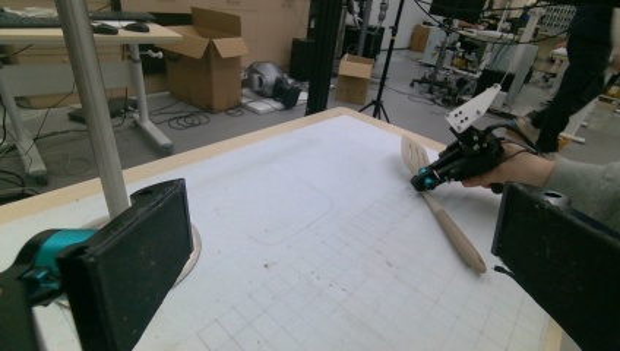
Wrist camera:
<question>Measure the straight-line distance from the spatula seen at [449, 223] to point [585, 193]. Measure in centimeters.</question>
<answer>17.1 cm.</answer>
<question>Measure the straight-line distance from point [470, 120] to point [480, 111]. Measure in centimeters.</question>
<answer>1.8 cm.</answer>
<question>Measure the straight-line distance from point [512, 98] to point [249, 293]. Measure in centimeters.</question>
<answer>377.5 cm.</answer>
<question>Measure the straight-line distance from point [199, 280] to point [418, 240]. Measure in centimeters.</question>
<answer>27.9 cm.</answer>
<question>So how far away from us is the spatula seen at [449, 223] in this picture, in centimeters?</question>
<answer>45.7 cm.</answer>
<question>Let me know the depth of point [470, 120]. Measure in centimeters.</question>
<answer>44.1 cm.</answer>
